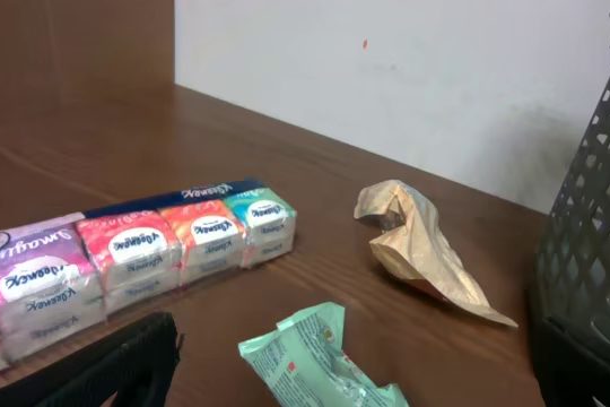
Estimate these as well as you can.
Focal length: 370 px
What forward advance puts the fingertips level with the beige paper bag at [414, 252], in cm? 21.7
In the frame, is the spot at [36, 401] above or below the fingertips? below
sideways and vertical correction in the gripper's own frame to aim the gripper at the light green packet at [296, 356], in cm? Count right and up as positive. (-3.7, -12.0)
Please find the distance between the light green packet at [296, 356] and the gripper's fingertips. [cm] 15.9
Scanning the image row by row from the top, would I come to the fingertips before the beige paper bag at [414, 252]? no
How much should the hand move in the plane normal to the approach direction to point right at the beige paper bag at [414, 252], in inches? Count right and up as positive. (+2.2, -4.7)
